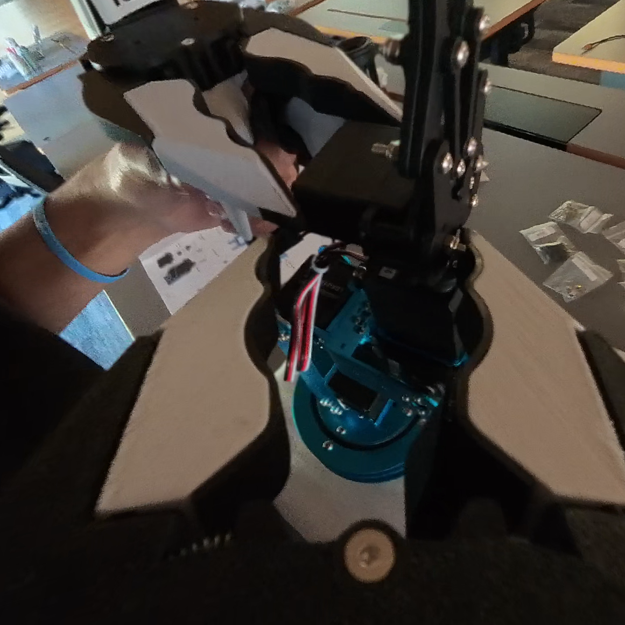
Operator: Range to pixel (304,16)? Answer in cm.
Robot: About 227.3 cm.
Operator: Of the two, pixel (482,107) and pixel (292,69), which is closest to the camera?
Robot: Pixel (482,107).
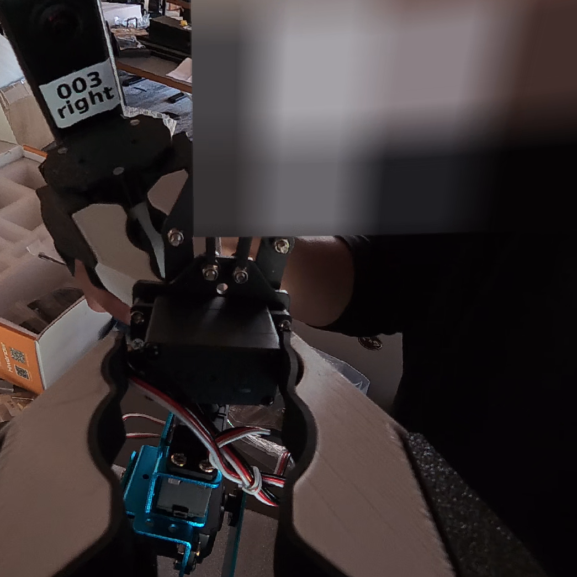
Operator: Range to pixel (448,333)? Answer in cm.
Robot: About 31.7 cm.
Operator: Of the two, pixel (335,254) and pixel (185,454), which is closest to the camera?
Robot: Pixel (185,454).
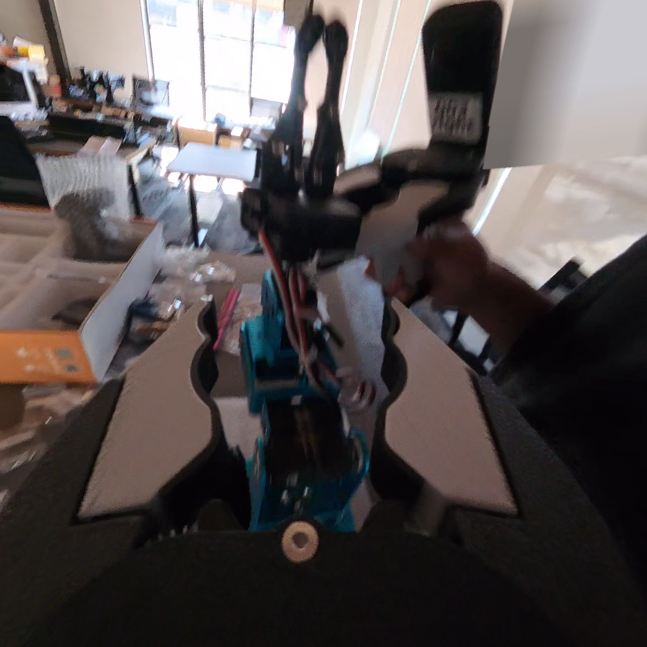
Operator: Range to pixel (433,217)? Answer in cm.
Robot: About 20.0 cm.
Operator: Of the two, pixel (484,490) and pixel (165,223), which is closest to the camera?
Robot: Pixel (484,490).
